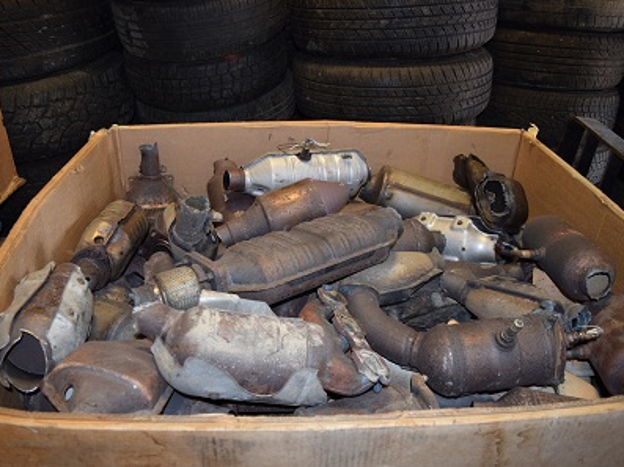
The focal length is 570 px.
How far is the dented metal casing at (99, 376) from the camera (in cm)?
90.1
